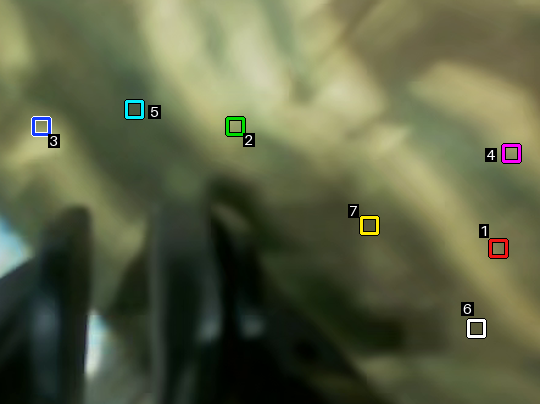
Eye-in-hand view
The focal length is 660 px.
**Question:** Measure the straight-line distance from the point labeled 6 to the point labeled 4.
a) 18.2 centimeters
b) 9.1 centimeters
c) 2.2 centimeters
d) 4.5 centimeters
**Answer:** d

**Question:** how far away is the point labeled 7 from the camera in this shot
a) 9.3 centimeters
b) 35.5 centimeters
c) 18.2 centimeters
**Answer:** c

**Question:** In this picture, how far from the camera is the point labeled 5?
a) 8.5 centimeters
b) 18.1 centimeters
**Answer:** b

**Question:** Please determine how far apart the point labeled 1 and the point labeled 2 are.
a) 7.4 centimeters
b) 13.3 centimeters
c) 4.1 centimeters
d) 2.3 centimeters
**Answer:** a

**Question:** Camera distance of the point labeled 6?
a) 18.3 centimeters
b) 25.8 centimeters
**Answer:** a

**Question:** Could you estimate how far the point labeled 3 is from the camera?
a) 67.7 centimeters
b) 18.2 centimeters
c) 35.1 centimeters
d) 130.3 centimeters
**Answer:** b

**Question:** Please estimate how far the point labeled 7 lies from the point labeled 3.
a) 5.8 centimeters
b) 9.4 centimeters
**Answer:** b

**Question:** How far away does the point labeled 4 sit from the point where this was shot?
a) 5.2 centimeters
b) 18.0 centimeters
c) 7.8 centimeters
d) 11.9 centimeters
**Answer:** b

